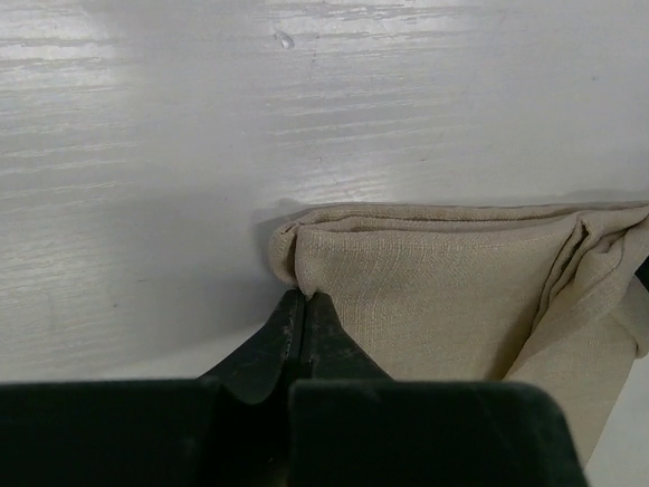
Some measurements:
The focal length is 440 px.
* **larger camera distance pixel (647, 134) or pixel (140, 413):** pixel (647, 134)
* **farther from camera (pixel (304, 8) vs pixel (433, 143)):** pixel (433, 143)
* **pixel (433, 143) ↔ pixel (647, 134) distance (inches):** 3.7
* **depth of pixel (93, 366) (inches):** 5.4
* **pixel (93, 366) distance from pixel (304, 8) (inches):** 4.9
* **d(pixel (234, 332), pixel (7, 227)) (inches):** 2.8
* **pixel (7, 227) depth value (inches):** 4.5
